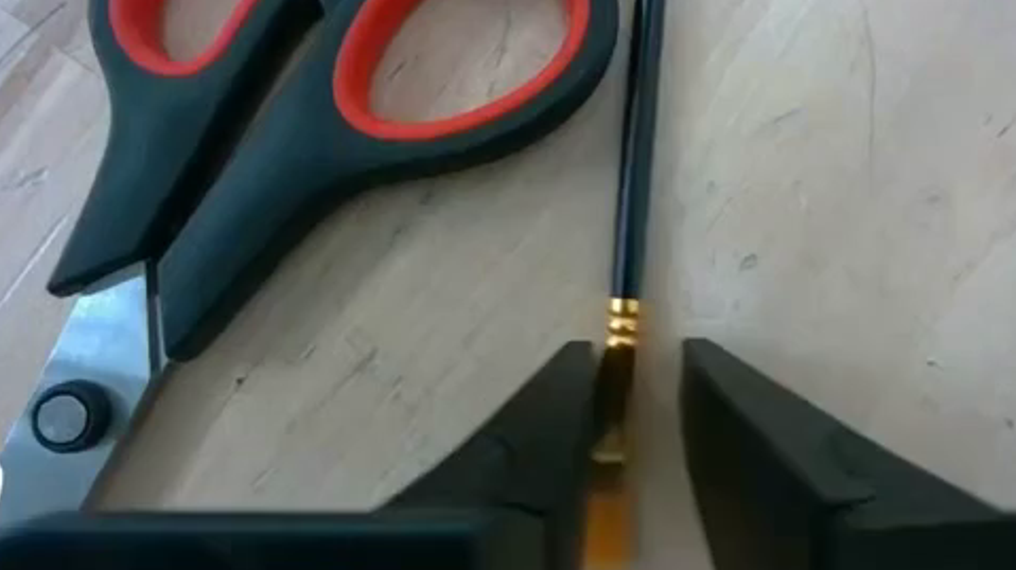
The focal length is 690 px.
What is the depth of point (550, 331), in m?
0.108
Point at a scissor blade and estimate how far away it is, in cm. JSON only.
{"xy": [107, 357], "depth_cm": 10.5}
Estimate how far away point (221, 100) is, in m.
0.104
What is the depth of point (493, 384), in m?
0.108
